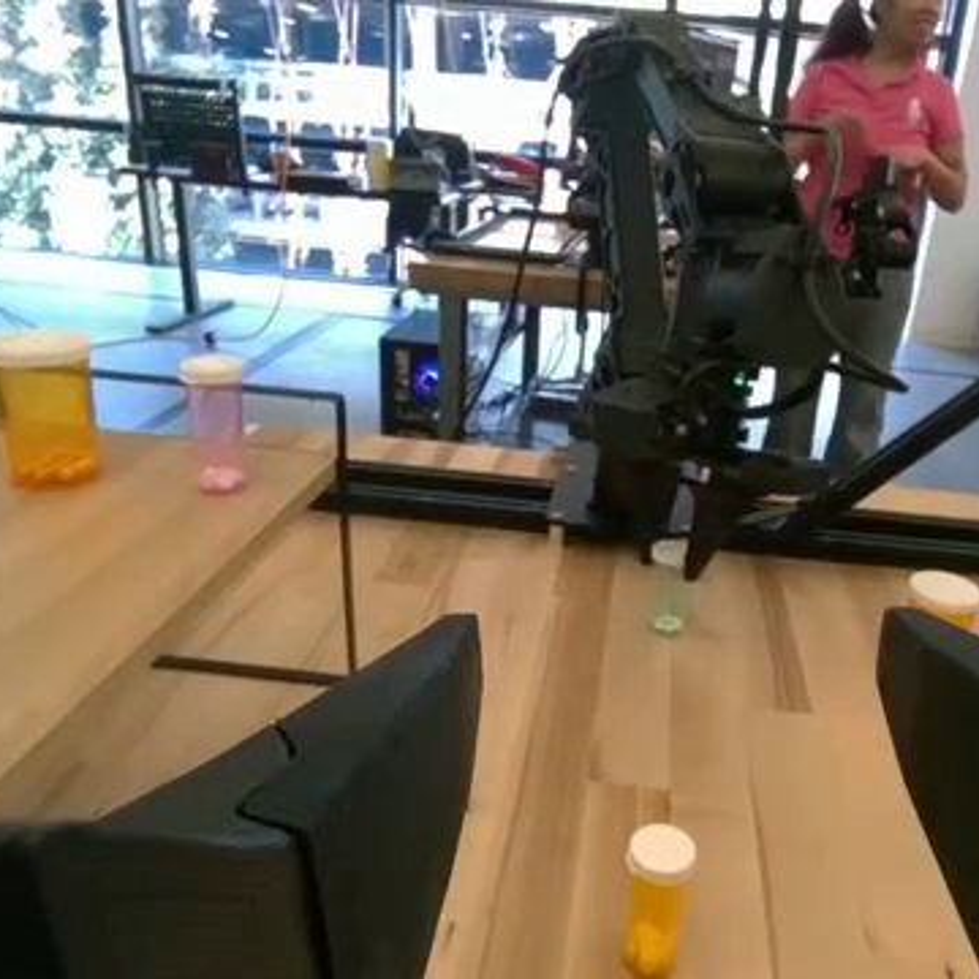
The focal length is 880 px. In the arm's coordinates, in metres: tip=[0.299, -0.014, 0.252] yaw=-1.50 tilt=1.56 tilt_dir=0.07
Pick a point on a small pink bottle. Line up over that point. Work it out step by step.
Small pink bottle: pixel (213, 371)
Where the gripper would land: below the picture
Error right in the picture ≈ -0.182 m
Error up in the picture ≈ 0.300 m
Picture right, in the arm's axes = (cos(yaw), sin(yaw)) = (cos(-1.50), sin(-1.50)) = (0.071, -0.997)
Picture up, in the arm's axes = (-sin(yaw), cos(yaw)) = (0.997, 0.071)
Move = error right · picture right + error up · picture up = -0.182 · (0.071, -0.997) + 0.300 · (0.997, 0.071) = (0.286, 0.203) m
New position = tip + move = (0.299, -0.014) + (0.286, 0.203) = (0.585, 0.189) m
Distance to move = √(0.286² + 0.203²) = 0.351 m
Lined up before moving (within 0.02 m)? 0.351 ≥ 0.02, so no
